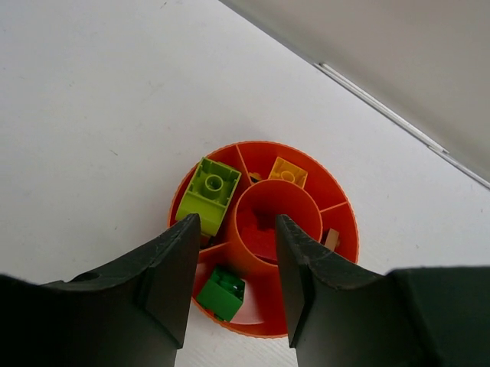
(1) Distance of the lime brick at (208, 195) relative to the dark green brick at (223, 292)? Use a full sentence.
Solution: The distance from the dark green brick at (223, 292) to the lime brick at (208, 195) is 2.8 in.
(2) Give your best guess for how wide the dark green brick at (223, 292) is. Use a full sentence.
Solution: The width across the dark green brick at (223, 292) works out to 1.2 in.
(3) Find the depth of the lime brick at (208, 195). Use a full sentence.
Solution: The camera sees the lime brick at (208, 195) at a depth of 8.5 in.
